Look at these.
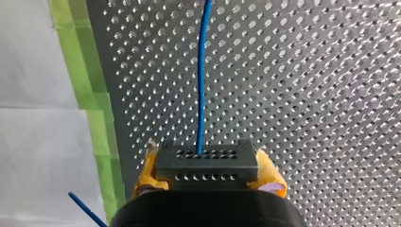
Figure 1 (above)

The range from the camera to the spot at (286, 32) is 0.37 m.
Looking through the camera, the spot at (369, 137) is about 0.43 m away.
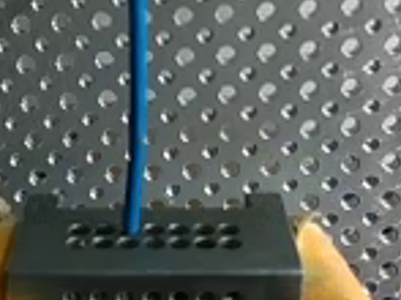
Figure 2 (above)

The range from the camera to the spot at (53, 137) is 0.42 m.
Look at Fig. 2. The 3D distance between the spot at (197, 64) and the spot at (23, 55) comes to 0.09 m.
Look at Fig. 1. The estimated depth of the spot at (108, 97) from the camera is 0.43 m.
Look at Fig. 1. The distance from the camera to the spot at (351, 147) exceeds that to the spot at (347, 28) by 0.07 m.
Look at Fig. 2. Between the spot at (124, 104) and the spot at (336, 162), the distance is 0.11 m.
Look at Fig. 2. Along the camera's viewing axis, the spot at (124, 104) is 0.41 m out.
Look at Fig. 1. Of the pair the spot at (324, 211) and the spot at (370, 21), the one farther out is the spot at (324, 211).
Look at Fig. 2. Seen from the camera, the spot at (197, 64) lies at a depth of 0.40 m.
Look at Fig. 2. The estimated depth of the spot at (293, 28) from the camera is 0.40 m.
